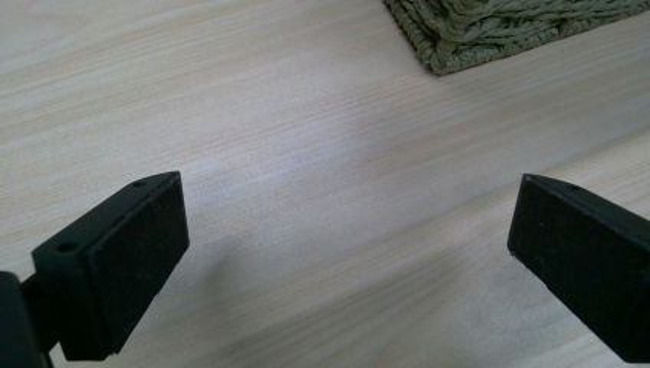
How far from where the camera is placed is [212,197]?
0.364ft

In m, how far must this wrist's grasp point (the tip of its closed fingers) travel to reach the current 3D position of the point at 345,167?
0.01

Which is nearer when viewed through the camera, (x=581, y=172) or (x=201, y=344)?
(x=201, y=344)

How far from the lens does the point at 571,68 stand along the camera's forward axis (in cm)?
13.8

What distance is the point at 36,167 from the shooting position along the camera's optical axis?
0.11 m

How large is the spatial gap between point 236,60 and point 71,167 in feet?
0.23

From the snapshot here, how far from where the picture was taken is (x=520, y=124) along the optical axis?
127 mm

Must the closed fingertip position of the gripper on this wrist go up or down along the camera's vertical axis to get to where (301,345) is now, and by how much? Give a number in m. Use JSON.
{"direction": "down", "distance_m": 0.040}

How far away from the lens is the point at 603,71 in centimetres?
13.8

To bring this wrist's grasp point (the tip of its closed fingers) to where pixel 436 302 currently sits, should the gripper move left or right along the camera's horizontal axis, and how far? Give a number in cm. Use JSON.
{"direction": "right", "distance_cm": 2.4}

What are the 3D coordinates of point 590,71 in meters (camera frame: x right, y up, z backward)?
(0.112, 0.047, -0.138)

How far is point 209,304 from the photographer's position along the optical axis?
3.89 inches

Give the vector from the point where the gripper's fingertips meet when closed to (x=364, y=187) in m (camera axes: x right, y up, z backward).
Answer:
(0.003, 0.005, -0.002)

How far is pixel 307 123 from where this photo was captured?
12.3 centimetres

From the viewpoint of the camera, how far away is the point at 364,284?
0.337ft

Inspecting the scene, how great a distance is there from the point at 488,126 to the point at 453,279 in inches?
2.37

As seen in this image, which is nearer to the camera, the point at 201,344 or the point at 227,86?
the point at 201,344

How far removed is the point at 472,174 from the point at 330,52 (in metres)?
0.07

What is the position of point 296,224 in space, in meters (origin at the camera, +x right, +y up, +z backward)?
(-0.009, -0.013, -0.109)

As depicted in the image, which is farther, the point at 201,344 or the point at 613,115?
the point at 613,115

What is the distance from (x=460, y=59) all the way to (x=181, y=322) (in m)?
0.13

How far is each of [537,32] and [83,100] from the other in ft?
0.58

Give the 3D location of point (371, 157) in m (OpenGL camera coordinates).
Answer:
(0.017, 0.009, -0.119)

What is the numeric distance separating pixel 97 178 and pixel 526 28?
16.5 centimetres

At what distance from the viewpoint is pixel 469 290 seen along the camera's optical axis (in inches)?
4.08
